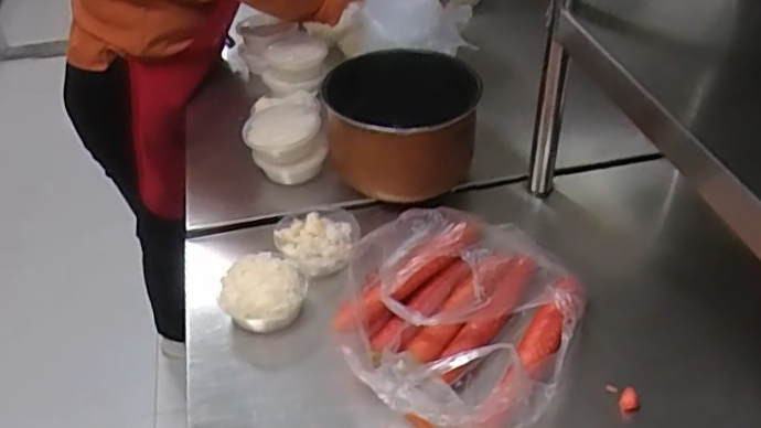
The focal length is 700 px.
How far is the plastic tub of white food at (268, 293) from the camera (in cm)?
88.8
